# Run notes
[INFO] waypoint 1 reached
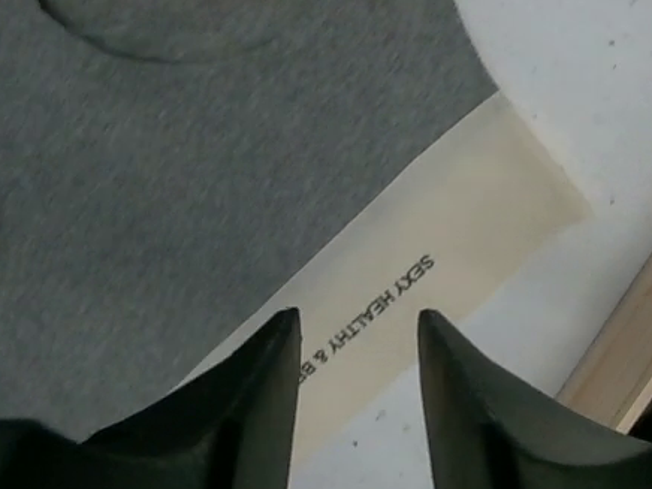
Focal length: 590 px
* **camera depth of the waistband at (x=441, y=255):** 28.2 centimeters
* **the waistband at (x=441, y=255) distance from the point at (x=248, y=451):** 20.8 centimeters
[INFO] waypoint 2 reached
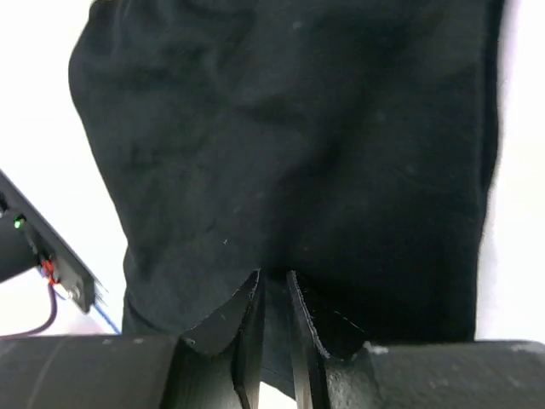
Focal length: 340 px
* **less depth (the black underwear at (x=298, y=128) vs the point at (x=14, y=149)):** the black underwear at (x=298, y=128)
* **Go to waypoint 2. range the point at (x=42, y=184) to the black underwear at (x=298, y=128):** 31.1 centimeters
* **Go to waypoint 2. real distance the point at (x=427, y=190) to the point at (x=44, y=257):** 40.4 centimeters
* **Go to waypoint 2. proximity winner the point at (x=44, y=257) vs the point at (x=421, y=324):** the point at (x=421, y=324)
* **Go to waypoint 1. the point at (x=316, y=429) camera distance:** 30.8 centimeters
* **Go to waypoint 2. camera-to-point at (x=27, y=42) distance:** 21.2 centimeters
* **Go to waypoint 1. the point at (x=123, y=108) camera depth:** 26.8 centimeters
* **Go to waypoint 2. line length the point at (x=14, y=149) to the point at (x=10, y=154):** 2.2 centimeters
